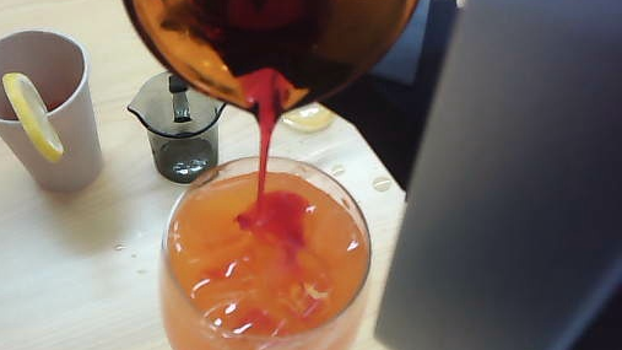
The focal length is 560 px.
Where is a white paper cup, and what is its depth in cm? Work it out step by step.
Position in the image: (50, 58)
Edge pixels: (20, 32), (41, 185)
Apparent span = sqrt((41 - 20)^2 + (185 - 32)^2) = 154 px
Real span ≈ 10.3 cm
Distance from the camera = focal length * real span / apparent span = 560 * 10.3 / 154 = 37.5 cm
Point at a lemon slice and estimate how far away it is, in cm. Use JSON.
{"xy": [28, 107], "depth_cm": 29.9}
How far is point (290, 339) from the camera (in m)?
0.155
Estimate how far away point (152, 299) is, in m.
0.374
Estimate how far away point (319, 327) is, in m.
0.157
